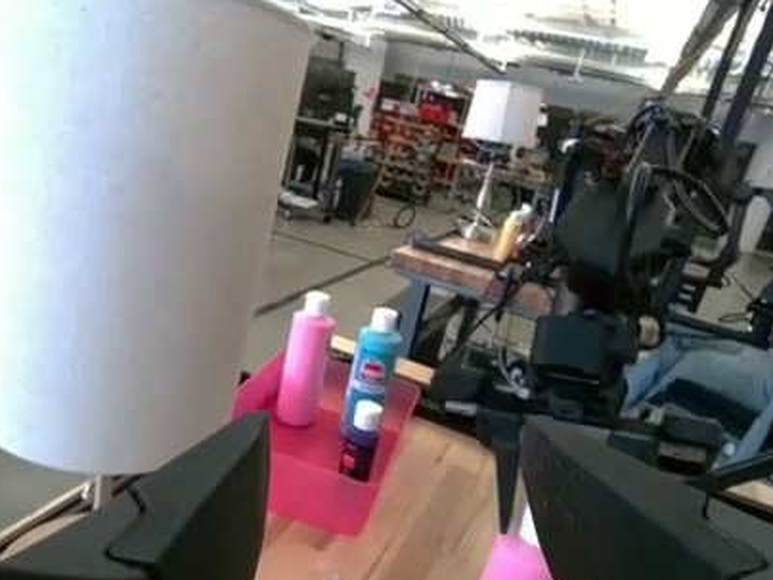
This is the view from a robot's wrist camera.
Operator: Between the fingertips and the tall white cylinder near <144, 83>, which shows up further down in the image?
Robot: the fingertips
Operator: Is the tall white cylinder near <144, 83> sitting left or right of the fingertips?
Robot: left
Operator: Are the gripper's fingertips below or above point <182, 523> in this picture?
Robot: above
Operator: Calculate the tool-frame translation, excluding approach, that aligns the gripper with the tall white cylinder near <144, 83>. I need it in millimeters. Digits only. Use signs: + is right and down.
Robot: [-95, -71]
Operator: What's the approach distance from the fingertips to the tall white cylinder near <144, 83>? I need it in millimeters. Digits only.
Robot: 189
